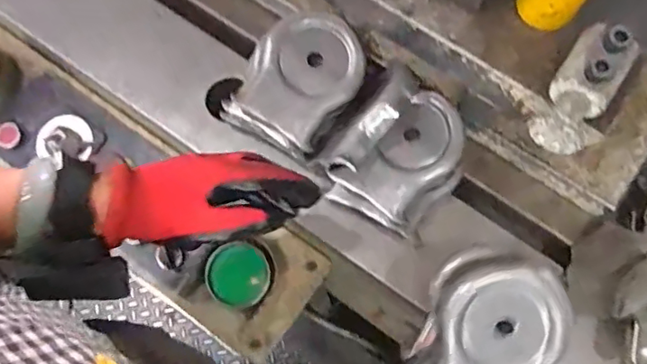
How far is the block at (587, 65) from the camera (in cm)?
43.6
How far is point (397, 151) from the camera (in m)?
0.499
